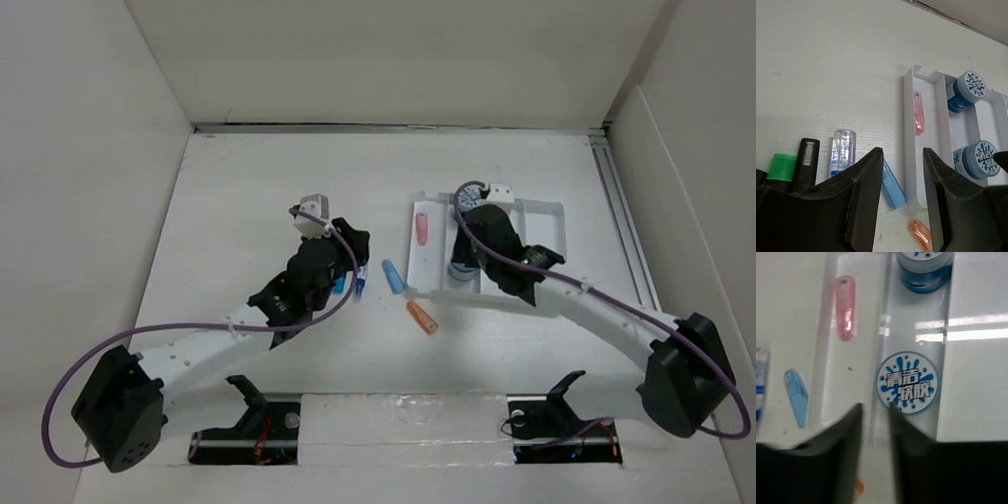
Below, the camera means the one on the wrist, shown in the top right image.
Query: Relative to where the hand is now, is the tray near [925, 79] left or right? Tell me briefly.
Result: The answer is right.
Query: Relative to where the hand is now, is the orange tube near [920, 233] left or right? Tell me briefly.
Result: The answer is right.
Query: Relative to where the hand is now, is the light blue cap near [892, 186] left or right? Tell me briefly.
Result: The answer is left.
Query: Relative to where the hand is now, is the black marker near [807, 160] left or right? Tell me briefly.
Result: The answer is left.
Query: Relative to where the hand is now, is the green marker near [778, 168] left or right? Tell me briefly.
Result: The answer is left.
